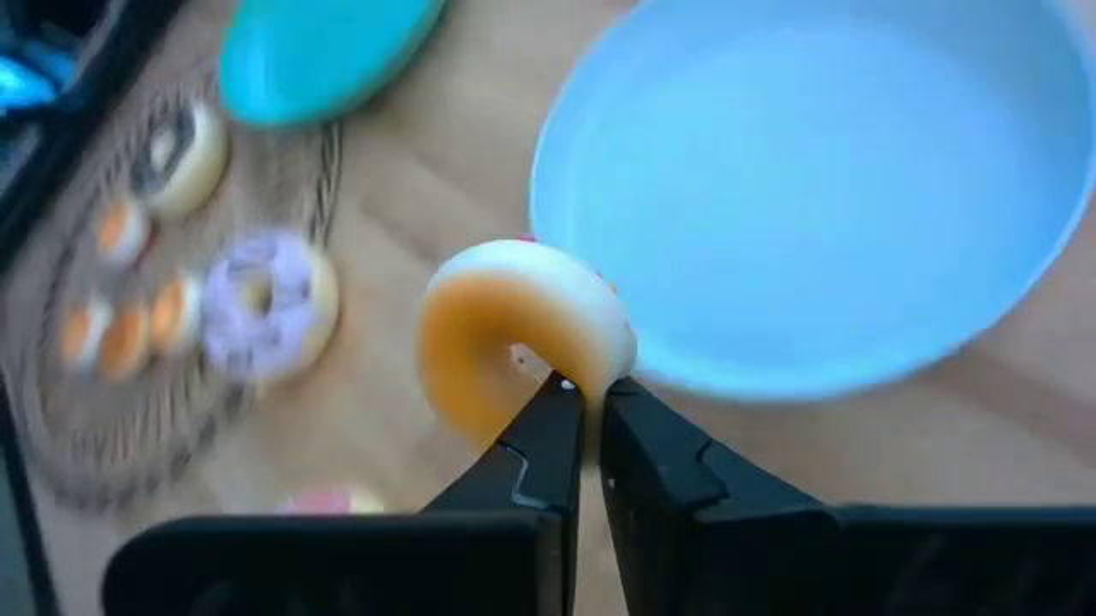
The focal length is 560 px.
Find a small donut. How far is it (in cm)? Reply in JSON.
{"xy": [180, 161], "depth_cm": 38.5}
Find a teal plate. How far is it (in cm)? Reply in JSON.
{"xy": [314, 52], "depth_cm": 39.3}
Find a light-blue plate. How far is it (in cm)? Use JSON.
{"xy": [812, 170], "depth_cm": 20.4}
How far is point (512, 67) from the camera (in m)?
0.30
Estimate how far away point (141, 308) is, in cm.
37.9
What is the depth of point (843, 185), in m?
0.20
